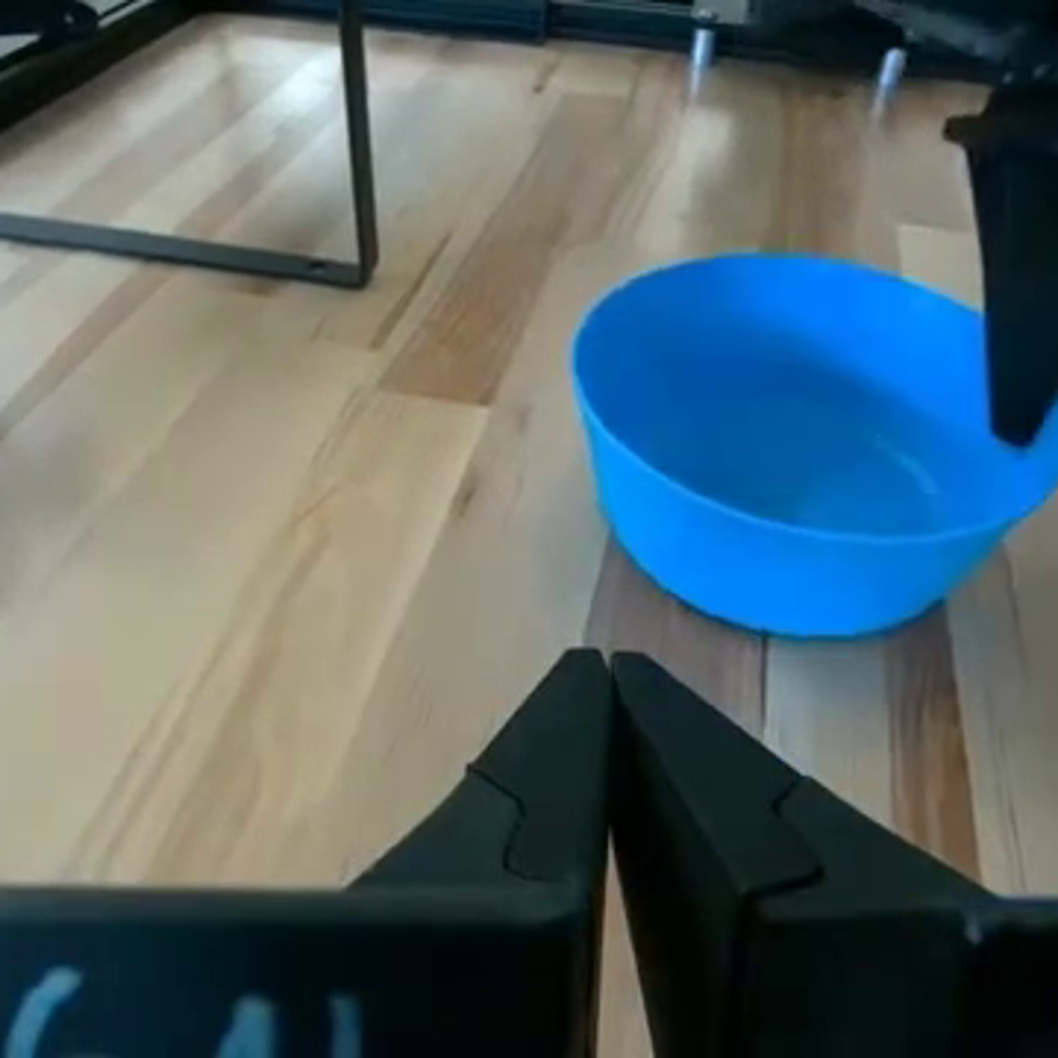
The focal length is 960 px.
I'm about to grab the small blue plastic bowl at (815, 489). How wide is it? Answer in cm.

11.2 cm

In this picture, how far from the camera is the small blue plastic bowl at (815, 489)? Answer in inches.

10.5 in

